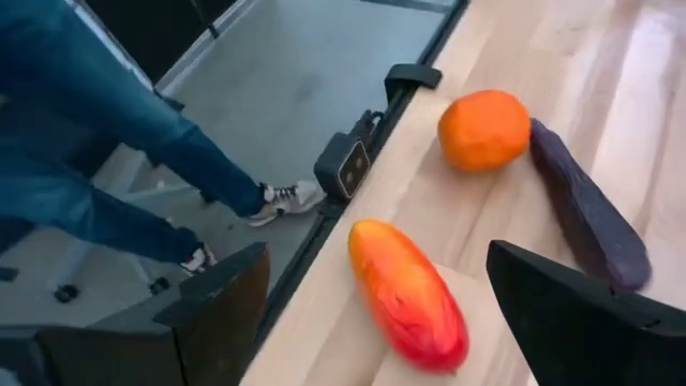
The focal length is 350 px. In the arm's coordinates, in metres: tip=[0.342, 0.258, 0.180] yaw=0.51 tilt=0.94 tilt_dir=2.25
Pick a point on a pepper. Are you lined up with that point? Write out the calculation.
Pepper: pixel (407, 295)
Where the gripper would land if lowered straight down: (407, 333)
Error right in the image ≈ 0.003 m
Error up in the image ≈ 0.021 m
Image right, in the arm's axes = (cos(yaw), sin(yaw)) = (cos(0.51), sin(0.51)) = (0.873, 0.488)
Image up, in the arm's axes = (-sin(yaw), cos(yaw)) = (-0.488, 0.873)
Move = error right × image right + error up × image up = 0.003 × (0.873, 0.488) + 0.021 × (-0.488, 0.873) = (-0.008, 0.020) m
Target = tip + move = (0.342, 0.258) + (-0.008, 0.020) = (0.334, 0.278) m
Length of the move = √((-0.008)² + 0.020²) = 0.022 m
Lined up (within 0.02 m)? 0.022 ≥ 0.02, so no
